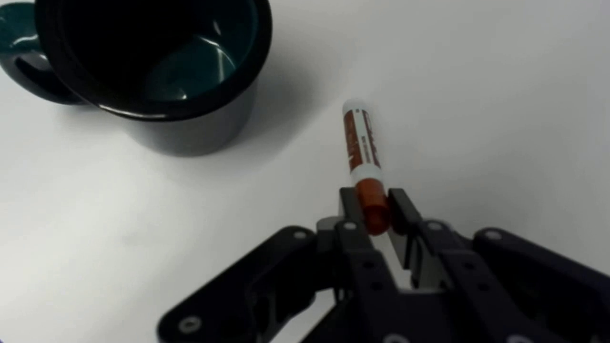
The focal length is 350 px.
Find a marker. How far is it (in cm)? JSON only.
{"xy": [365, 167], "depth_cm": 18.5}
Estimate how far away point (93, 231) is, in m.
0.217
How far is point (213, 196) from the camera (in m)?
0.237
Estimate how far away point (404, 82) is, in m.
0.288
